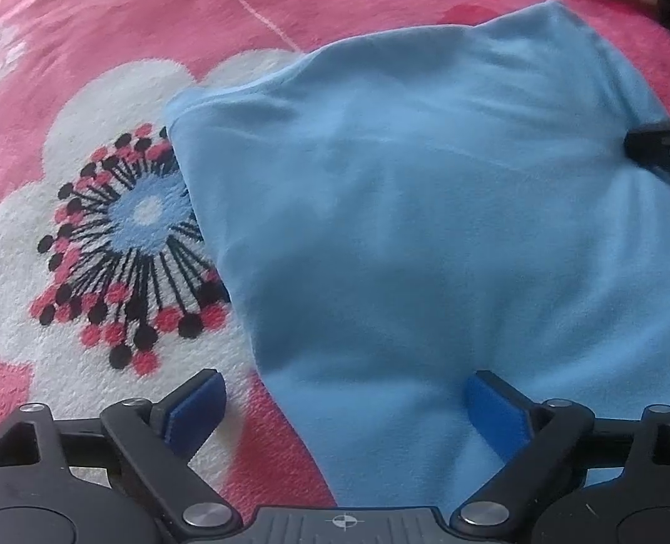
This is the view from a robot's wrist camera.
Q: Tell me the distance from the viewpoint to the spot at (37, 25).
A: ~304 mm.
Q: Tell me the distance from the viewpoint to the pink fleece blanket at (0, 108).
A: ~258 mm.
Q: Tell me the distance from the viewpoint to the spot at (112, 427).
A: ~85 mm.
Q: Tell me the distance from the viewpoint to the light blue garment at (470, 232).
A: ~167 mm.
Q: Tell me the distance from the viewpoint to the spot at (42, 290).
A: ~186 mm.
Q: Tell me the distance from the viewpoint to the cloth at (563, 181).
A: ~177 mm.
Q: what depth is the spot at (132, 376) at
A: ~165 mm.
